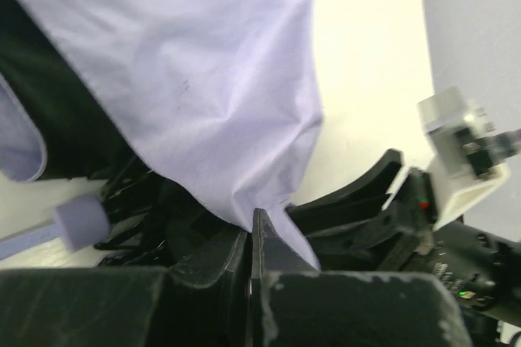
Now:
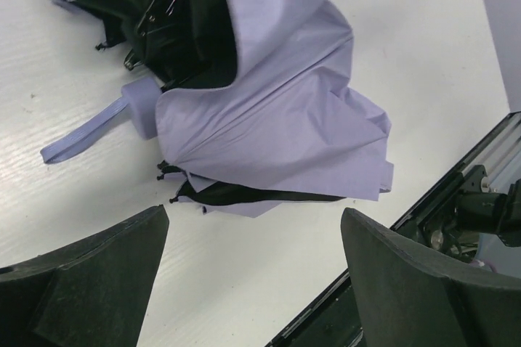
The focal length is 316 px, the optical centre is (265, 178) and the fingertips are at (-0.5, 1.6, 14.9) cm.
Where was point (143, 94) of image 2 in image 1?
[78, 214]
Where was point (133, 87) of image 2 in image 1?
[66, 207]
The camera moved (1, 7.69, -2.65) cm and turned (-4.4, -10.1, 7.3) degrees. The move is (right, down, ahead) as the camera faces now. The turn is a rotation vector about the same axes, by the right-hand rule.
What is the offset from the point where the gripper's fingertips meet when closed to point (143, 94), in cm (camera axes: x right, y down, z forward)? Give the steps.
In image 1: (78, 214)
Lens distortion: small
With the camera's turn undone = (78, 214) rotated by (4.4, 10.1, -7.3) degrees = (152, 206)
Disparity in y = 206 - 94 = 112 px
Pixels from centre = 206 - 178 = 28 px
Depth = (focal length * move down - pixels from centre * move ahead) / disparity = (316 * 7.69 - 28 * (-2.65)) / 112 = (2430.04 - (-74.2)) / 112 = 2504.24 / 112 = 22.4 cm
Right of the camera = (x - centre x) * depth / focal length = (143 - 265) * 22.4 / 316 = -8.6 cm
Down from the camera = (y - centre y) * depth / focal length = (94 - 178) * 22.4 / 316 = -6.0 cm
From the fingertips = (right, down, depth) - fingertips = (-8.6, -6.0, 22.4) - (-0.5, 1.6, 14.9) = (-8.1, -7.6, 7.5) cm
Between the fingers? no
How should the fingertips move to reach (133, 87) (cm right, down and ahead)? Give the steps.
In image 1: (66, 207)
Lens distortion: small
With the camera's turn undone = (66, 207) rotated by (4.4, 10.1, -7.3) degrees = (141, 201)
Disparity in y = 201 - 87 = 114 px
Pixels from centre = 201 - 178 = 23 px
Depth = (focal length * move down - pixels from centre * move ahead) / disparity = (316 * 7.69 - 23 * (-2.65)) / 114 = (2430.04 - (-60.95)) / 114 = 2490.99 / 114 = 21.9 cm
Right of the camera = (x - centre x) * depth / focal length = (133 - 265) * 21.9 / 316 = -9.1 cm
Down from the camera = (y - centre y) * depth / focal length = (87 - 178) * 21.9 / 316 = -6.3 cm
From the fingertips = (right, down, depth) - fingertips = (-9.1, -6.3, 21.9) - (-0.5, 1.6, 14.9) = (-8.6, -7.9, 7.0) cm
Between the fingers? no
